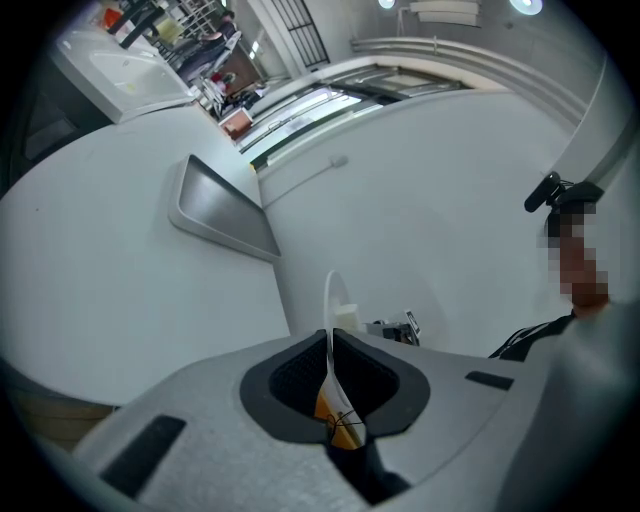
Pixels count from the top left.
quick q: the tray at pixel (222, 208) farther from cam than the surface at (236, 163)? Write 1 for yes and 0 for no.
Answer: 0
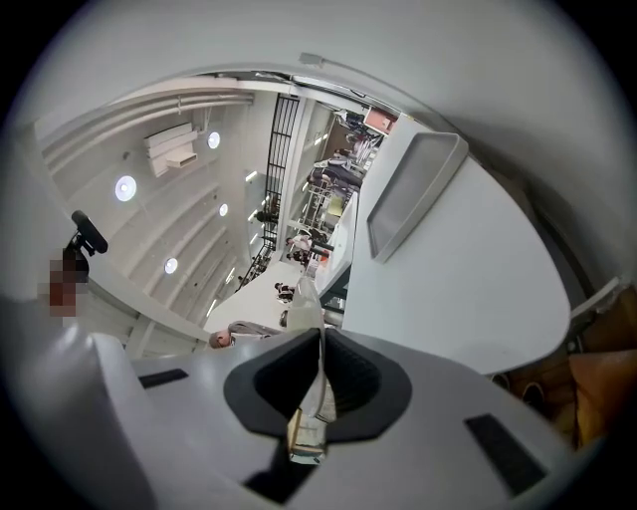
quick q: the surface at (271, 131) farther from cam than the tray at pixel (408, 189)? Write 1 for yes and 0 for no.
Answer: 1
